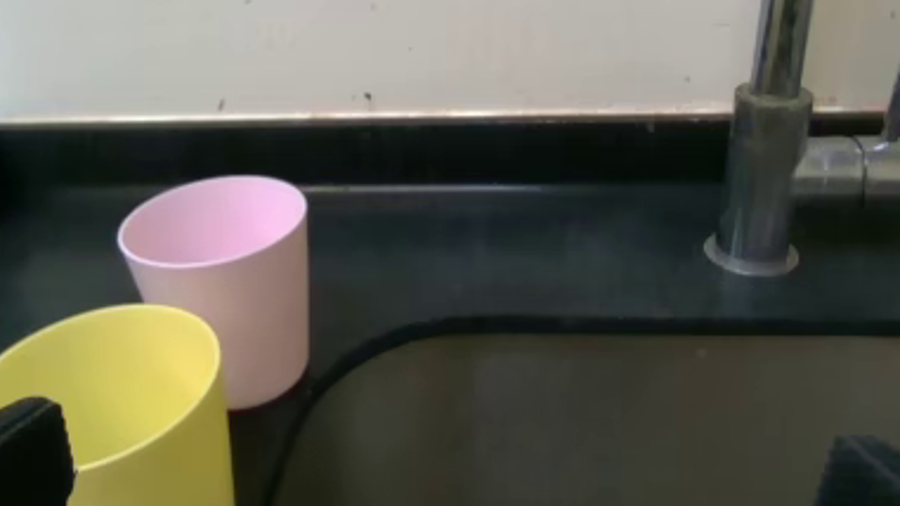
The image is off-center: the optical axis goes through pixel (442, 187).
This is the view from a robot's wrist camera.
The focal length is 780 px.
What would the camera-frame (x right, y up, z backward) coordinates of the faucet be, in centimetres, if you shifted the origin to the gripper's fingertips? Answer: (17.7, 4.5, -30.2)
